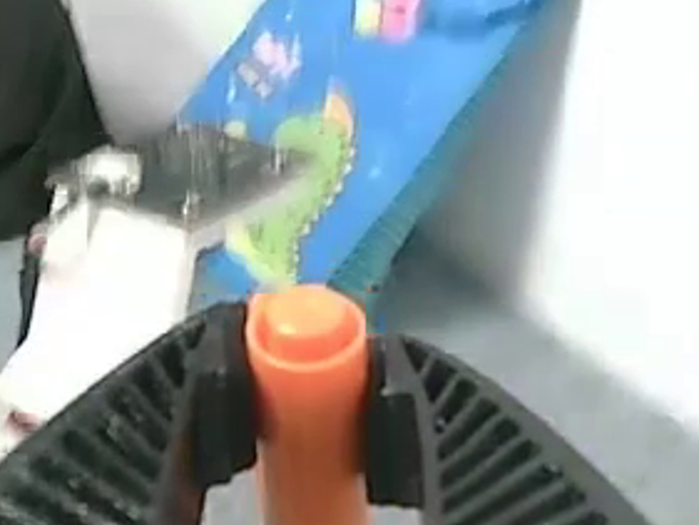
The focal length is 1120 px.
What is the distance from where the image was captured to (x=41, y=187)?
2.808 ft

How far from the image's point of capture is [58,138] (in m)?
0.874

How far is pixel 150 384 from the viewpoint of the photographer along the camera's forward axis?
11.5cm

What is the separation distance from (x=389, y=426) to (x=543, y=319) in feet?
1.896

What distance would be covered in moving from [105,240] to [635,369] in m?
0.480

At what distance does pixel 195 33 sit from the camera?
40.20 inches

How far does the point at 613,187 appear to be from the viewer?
64.0 centimetres

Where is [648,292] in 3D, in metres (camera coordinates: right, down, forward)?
(0.168, 0.017, 0.633)

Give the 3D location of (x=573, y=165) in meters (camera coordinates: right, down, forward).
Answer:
(0.133, -0.057, 0.661)

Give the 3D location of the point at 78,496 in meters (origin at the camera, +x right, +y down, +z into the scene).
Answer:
(-0.023, 0.019, 0.098)

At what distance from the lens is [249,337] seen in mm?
123

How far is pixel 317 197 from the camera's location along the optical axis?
66.5 cm

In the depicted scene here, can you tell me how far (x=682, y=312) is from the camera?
615 mm

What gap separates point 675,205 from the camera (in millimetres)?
607

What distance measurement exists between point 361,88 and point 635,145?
168mm

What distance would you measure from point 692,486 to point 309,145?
29.0cm

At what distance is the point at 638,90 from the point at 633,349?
0.149 meters
